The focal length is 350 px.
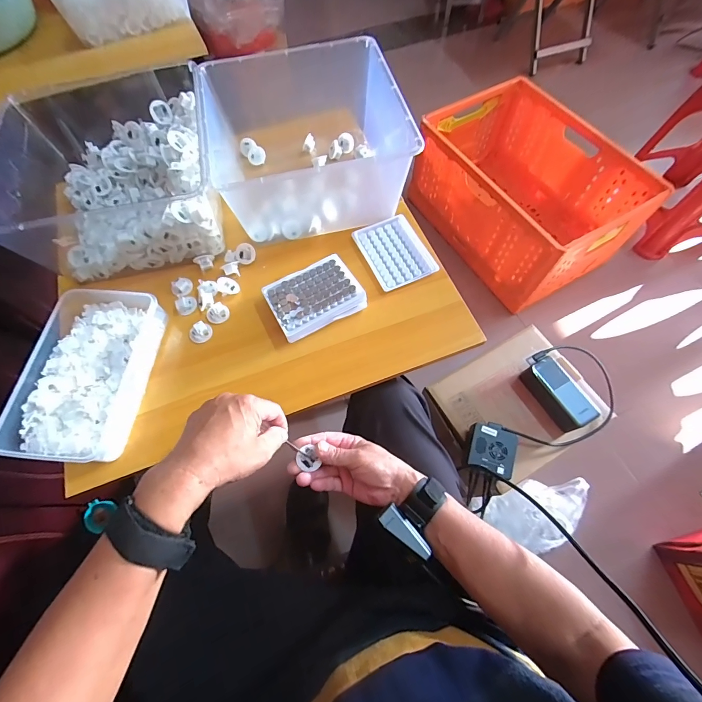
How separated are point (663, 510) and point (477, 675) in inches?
32.67

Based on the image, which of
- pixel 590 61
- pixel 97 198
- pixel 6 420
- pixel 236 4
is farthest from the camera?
pixel 590 61

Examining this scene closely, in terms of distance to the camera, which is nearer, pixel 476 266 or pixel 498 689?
pixel 498 689

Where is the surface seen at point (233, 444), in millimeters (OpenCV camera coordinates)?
(-107, 86, 320)

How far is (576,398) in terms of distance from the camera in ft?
1.979

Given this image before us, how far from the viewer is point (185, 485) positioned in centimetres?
28.7

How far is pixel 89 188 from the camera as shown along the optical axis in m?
0.565

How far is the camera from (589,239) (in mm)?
851

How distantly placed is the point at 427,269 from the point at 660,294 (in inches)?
38.43

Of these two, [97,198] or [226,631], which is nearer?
[226,631]

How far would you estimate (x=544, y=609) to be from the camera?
0.341 meters

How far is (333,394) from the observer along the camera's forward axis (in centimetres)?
54.1

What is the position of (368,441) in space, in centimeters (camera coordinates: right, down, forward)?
(2.3, 12.1, 46.7)

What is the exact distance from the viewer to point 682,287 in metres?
1.061

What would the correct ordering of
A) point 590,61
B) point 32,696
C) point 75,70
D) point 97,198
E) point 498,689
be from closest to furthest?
point 32,696 < point 498,689 < point 97,198 < point 75,70 < point 590,61

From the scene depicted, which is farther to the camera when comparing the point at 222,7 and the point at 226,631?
the point at 222,7

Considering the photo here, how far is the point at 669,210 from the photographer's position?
3.256 feet

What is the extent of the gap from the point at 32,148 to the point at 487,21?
1.843 m

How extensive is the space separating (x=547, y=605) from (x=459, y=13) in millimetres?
2231

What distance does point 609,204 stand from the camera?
0.972 m

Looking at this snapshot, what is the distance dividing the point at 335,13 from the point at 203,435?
2.580 meters

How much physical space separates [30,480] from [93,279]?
1.135 ft

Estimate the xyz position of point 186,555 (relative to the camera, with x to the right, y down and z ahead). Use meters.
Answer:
(-0.134, 0.166, 0.284)
